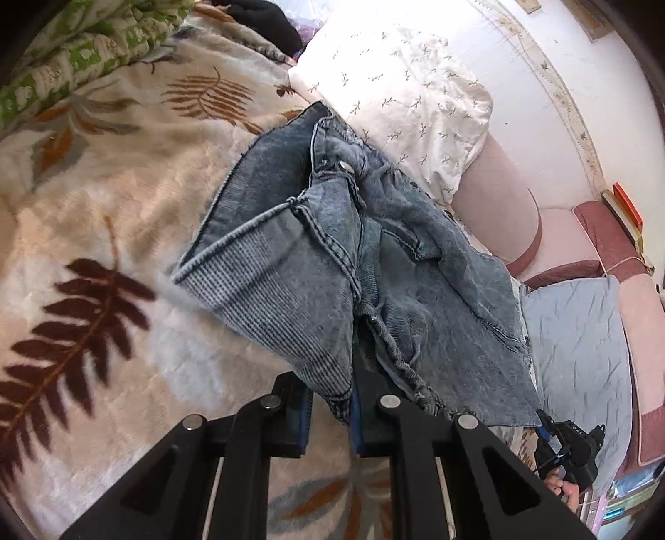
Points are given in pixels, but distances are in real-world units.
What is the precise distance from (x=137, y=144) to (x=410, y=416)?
235mm

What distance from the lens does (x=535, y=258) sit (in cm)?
63.3

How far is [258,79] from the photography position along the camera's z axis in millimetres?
279

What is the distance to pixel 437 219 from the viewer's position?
280 millimetres

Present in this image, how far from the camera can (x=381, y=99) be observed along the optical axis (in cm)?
31.0

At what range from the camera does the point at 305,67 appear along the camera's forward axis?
0.294 metres

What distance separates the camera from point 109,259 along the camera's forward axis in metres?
0.101

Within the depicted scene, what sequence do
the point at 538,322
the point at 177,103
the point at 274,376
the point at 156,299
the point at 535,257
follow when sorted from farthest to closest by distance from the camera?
the point at 535,257 > the point at 538,322 > the point at 177,103 > the point at 274,376 > the point at 156,299

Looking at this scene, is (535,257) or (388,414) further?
(535,257)

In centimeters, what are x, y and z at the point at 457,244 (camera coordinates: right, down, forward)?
(15.9, -5.1, 28.3)

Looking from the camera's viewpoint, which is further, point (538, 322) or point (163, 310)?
point (538, 322)

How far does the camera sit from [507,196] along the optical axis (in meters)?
0.496

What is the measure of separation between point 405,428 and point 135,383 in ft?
0.384

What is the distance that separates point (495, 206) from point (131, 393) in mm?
701

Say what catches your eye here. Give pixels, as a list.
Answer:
- metal button (344, 165)
- faded grey-blue denim pants (332, 258)

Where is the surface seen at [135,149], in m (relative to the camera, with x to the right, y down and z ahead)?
(-0.145, -0.102, 0.130)

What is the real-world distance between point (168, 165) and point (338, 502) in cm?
25.9

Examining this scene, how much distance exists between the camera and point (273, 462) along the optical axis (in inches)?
4.41
